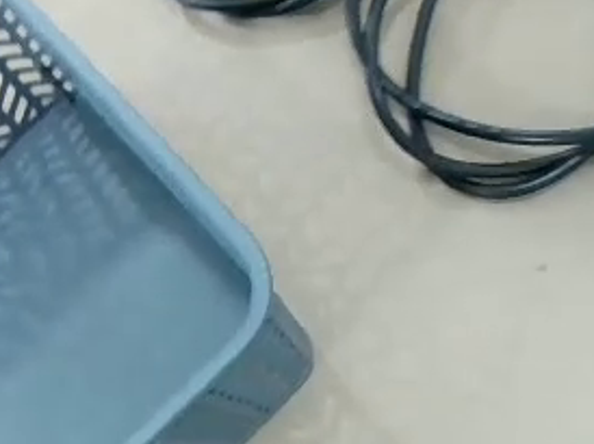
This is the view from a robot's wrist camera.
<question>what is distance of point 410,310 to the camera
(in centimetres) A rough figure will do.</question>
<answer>34 cm.</answer>
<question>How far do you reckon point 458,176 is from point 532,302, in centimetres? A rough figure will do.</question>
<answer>6 cm.</answer>
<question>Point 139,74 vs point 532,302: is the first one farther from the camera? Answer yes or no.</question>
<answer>Yes.</answer>
